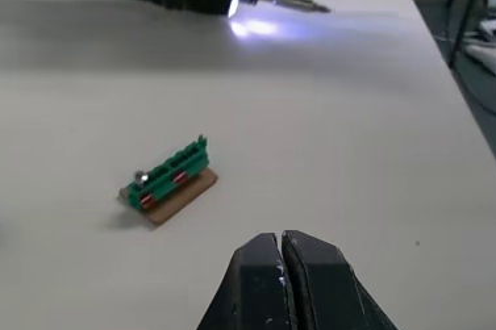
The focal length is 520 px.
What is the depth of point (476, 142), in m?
0.309
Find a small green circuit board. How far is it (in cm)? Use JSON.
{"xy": [191, 162], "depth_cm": 25.2}
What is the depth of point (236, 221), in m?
0.253
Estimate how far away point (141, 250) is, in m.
0.238
